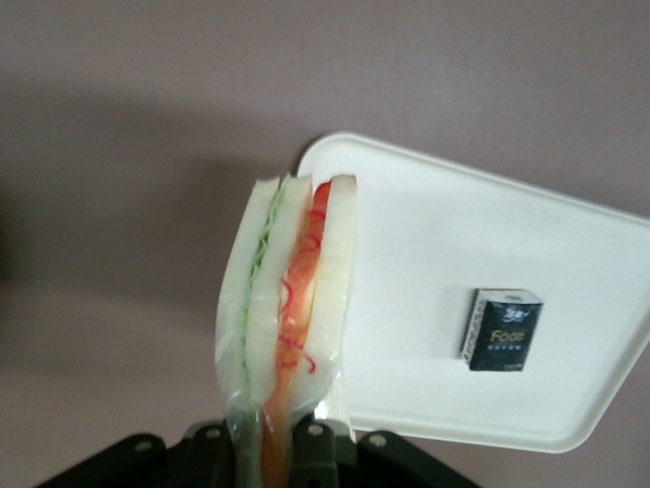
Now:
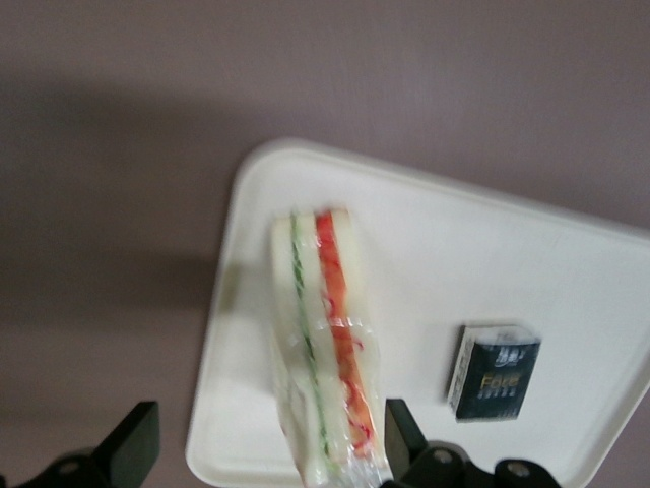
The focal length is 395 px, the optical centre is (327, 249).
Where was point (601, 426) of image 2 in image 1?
[599, 385]
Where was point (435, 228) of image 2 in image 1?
[455, 203]
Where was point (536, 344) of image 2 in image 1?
[540, 304]
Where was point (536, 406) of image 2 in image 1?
[541, 363]
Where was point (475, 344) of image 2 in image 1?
[487, 302]
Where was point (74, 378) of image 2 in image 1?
[161, 319]
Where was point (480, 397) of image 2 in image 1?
[491, 348]
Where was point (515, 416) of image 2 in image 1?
[521, 368]
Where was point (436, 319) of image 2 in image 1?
[454, 281]
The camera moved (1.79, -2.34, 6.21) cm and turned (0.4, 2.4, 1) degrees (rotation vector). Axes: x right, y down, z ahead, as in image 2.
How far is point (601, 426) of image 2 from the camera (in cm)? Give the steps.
Match in image 1: (599, 385)
Lens distortion: small
Without the rotation = (599, 385) rotated by (-0.4, -2.4, -1) degrees = (578, 380)
Parallax in y = 380 - 426 = -46 px
Pixels from centre = 380 - 249 = 131 px
Depth = (focal length · move down - pixels from centre · move ahead) / parallax = (395 · (-2.34) - 131 · 6.21) / (-46) = (-924.3 - 813.51) / (-46) = -1737.81 / (-46) = 37.8 cm
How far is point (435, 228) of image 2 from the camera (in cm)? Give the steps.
Match in image 1: (455, 203)
Lens distortion: small
Without the rotation = (455, 203) rotated by (-0.4, -2.4, -1) degrees = (436, 204)
Parallax in y = 204 - 228 = -24 px
Pixels from centre = 204 - 249 = -45 px
Depth = (focal length · move down - pixels from centre · move ahead) / parallax = (395 · (-2.34) - (-45) · 6.21) / (-24) = (-924.3 - (-279.45)) / (-24) = -644.85 / (-24) = 26.9 cm
